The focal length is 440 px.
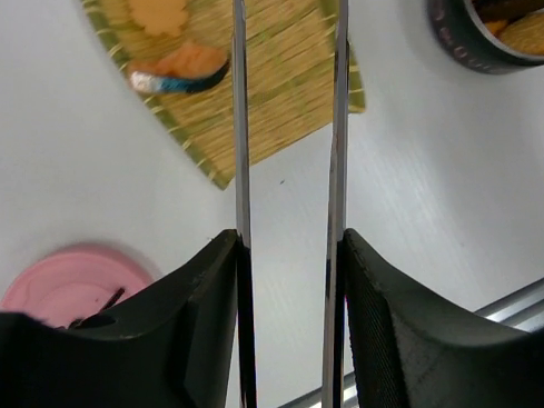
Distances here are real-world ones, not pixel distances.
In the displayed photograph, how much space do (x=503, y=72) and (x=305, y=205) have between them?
7.61 inches

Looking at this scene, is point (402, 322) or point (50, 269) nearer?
point (402, 322)

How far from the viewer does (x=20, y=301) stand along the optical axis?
33.1 cm

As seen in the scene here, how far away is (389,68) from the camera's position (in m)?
0.35

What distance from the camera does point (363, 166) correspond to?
35.5 centimetres

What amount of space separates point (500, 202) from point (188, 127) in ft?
0.87

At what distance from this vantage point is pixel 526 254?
1.215 feet

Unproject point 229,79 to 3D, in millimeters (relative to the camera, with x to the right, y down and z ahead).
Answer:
(-32, -96, 330)

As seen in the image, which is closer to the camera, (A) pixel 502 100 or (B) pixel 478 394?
(B) pixel 478 394

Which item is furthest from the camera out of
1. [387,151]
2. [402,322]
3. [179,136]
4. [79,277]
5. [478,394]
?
[387,151]

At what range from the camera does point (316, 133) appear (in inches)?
13.79

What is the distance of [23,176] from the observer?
341 mm

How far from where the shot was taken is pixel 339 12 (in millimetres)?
310

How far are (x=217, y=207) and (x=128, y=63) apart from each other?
0.412 feet

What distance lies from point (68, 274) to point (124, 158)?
0.10m

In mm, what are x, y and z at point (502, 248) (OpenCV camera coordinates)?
(199, 38, 368)

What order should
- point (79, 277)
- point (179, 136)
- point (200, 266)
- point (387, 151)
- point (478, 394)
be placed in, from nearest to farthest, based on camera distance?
point (478, 394)
point (200, 266)
point (179, 136)
point (79, 277)
point (387, 151)

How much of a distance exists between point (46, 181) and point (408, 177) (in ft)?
0.95

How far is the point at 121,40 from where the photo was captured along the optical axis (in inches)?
12.07

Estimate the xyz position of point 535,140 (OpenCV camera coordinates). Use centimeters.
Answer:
(22.6, -5.4, 36.1)

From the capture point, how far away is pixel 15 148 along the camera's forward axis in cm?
33.8

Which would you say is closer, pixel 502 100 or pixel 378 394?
pixel 378 394

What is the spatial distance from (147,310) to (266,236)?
275 millimetres
